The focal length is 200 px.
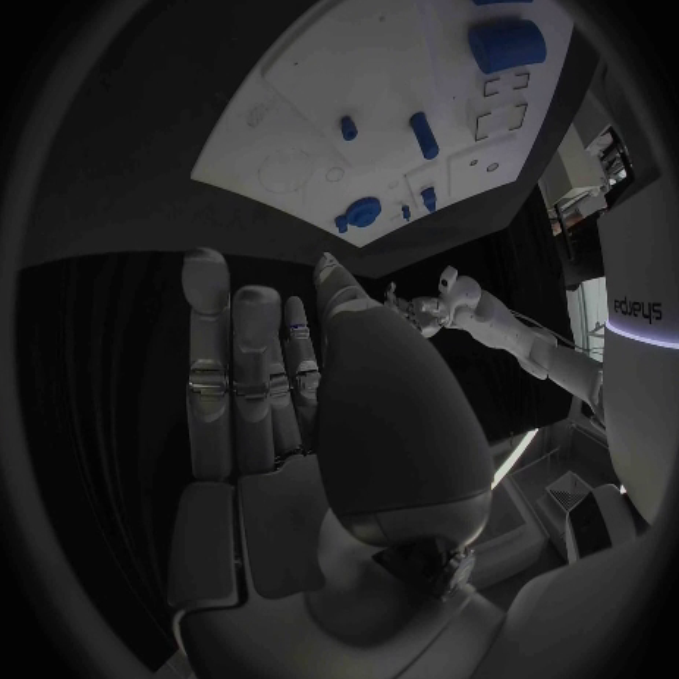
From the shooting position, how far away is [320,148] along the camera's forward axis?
0.17 m

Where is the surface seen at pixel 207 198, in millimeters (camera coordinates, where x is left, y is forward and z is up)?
(151, 173, 128)

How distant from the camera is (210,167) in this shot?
0.442 ft

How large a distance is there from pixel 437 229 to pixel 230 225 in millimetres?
500

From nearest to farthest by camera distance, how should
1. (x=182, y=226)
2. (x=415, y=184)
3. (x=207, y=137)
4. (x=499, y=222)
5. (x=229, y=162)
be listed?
(x=207, y=137)
(x=229, y=162)
(x=182, y=226)
(x=415, y=184)
(x=499, y=222)

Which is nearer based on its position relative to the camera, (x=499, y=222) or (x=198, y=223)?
(x=198, y=223)

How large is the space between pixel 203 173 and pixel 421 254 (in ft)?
2.31

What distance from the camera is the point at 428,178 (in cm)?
24.3

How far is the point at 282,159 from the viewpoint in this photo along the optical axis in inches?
6.40

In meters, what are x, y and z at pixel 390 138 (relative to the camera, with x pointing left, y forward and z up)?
(-0.052, 0.156, 0.163)

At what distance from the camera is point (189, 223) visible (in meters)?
0.19

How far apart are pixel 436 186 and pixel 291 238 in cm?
26.3

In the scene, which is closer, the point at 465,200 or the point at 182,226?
the point at 182,226

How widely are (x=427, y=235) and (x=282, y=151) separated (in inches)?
18.71

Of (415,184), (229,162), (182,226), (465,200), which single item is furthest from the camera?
(465,200)

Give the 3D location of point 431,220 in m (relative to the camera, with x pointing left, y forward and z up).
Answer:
(-0.222, 0.412, 0.228)

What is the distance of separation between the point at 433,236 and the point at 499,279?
117.7cm

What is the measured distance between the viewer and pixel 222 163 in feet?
0.45

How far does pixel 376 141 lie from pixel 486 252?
158.1 centimetres

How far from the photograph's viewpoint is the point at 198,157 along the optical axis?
123mm

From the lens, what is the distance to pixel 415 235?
0.48 m

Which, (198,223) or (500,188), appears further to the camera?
(500,188)

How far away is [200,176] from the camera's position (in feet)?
0.45
